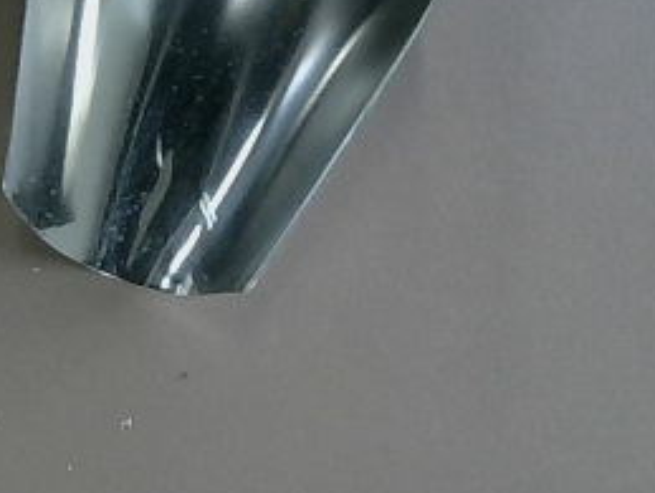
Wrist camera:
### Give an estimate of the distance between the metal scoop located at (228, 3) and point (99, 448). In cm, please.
roughly 12.5 centimeters

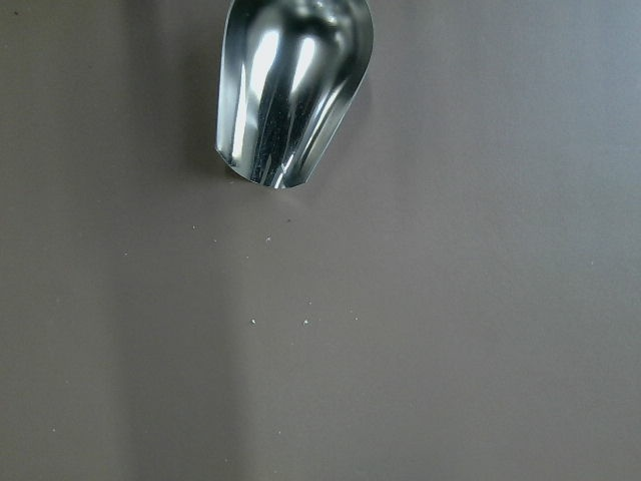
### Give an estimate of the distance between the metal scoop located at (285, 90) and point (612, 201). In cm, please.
roughly 25.6 centimeters

